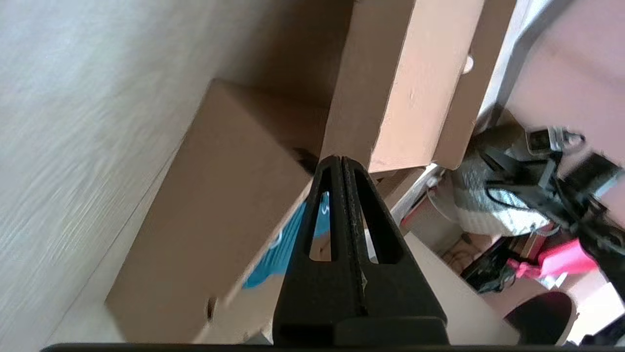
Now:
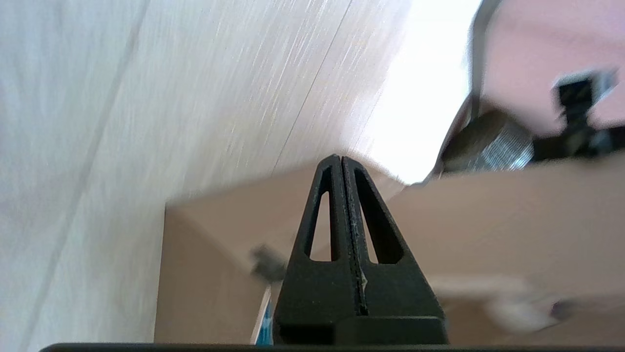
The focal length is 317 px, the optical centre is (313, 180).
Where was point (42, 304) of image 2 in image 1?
[141, 196]
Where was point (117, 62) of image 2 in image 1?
[250, 26]
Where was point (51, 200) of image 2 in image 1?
[174, 121]
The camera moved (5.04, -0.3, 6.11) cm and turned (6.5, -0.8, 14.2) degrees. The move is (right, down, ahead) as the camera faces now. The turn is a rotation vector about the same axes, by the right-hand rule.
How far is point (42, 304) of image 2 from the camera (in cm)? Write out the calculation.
Match in image 1: (141, 196)
Lens distortion: small
Corrected for the turn = (141, 196) rotated by (-6.5, 0.8, -14.2) degrees = (157, 274)
Disparity in x = 157 - 42 = 115 px
Pixels from centre = 157 - 313 = -156 px
Depth = (focal length · move right - pixels from centre · move ahead) / disparity = (317 · 5.04 - (-156) · 6.11) / 115 = (1597.68 - (-953.16)) / 115 = 2550.84 / 115 = 22.2 cm
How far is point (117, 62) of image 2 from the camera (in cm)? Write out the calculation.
Match in image 1: (250, 26)
Lens distortion: small
Corrected for the turn = (250, 26) rotated by (-6.5, 0.8, -14.2) degrees = (227, 87)
Disparity in x = 227 - 117 = 110 px
Pixels from centre = 227 - 313 = -86 px
Depth = (focal length · move right - pixels from centre · move ahead) / disparity = (317 · 5.04 - (-86) · 6.11) / 110 = (1597.68 - (-525.46)) / 110 = 2123.14 / 110 = 19.3 cm
